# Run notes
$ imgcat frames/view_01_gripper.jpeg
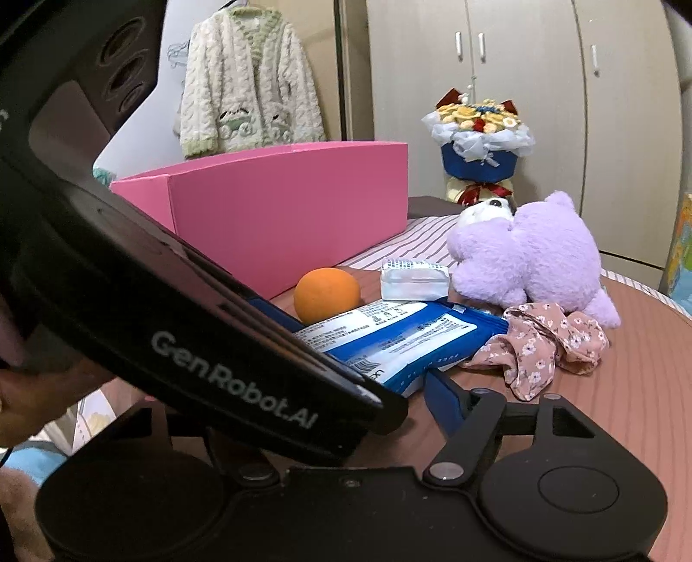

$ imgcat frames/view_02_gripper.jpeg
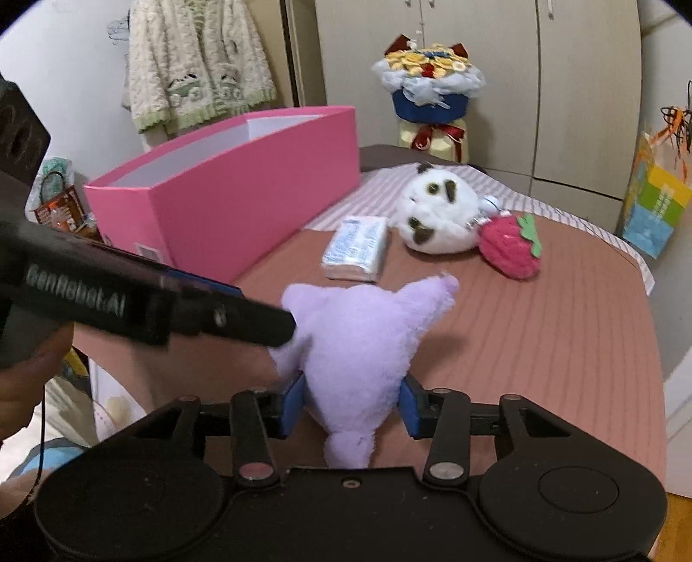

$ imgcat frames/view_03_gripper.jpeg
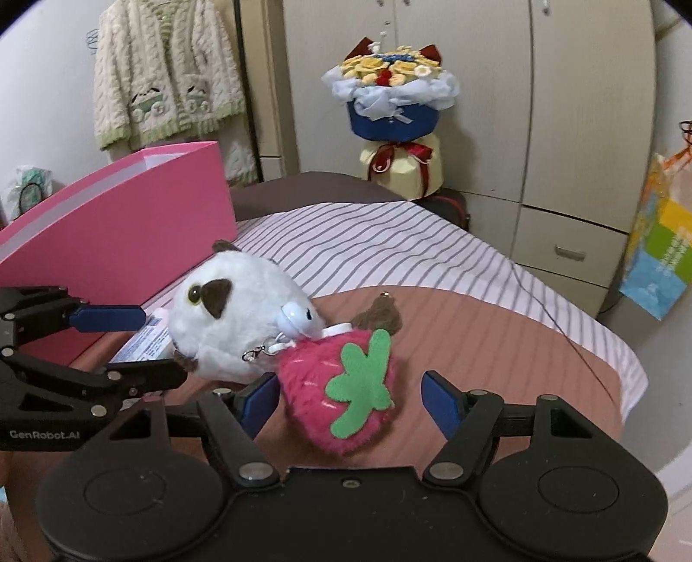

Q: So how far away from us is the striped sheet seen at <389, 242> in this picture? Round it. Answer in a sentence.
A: From where the picture was taken, the striped sheet seen at <389, 242> is about 0.31m away.
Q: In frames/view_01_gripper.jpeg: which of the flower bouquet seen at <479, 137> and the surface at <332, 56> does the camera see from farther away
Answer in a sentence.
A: Seen from the camera, of the flower bouquet seen at <479, 137> and the surface at <332, 56> the further one is the surface at <332, 56>.
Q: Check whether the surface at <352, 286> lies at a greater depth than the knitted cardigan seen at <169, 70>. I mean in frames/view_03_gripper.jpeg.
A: no
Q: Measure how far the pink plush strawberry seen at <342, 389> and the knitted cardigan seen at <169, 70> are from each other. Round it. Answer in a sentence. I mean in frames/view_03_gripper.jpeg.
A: The straight-line distance between the pink plush strawberry seen at <342, 389> and the knitted cardigan seen at <169, 70> is 1.17m.
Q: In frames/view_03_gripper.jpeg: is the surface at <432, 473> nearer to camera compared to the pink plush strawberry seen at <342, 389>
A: yes
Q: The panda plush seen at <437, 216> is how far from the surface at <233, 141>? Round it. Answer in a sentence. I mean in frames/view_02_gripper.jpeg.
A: From the surface at <233, 141> to the panda plush seen at <437, 216> it is 0.36m.
